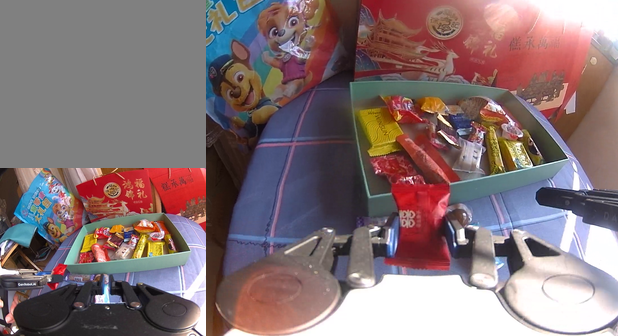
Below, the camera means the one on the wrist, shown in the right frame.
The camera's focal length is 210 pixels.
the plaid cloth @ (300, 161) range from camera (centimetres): 29.1
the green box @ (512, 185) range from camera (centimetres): 31.3
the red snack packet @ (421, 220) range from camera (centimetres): 14.6
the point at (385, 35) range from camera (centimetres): 33.9
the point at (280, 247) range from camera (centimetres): 20.7
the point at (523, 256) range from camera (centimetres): 6.8
